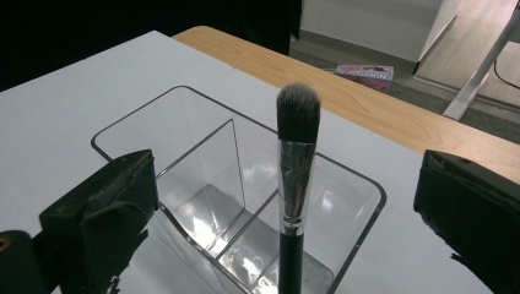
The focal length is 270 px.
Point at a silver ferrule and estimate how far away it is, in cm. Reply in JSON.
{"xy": [294, 152], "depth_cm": 11.6}
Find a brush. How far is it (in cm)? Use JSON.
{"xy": [298, 103], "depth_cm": 11.0}
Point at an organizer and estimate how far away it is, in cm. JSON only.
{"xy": [215, 223], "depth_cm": 20.1}
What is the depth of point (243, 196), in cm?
20.0
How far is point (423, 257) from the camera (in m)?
0.183
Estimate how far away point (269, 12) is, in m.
1.251
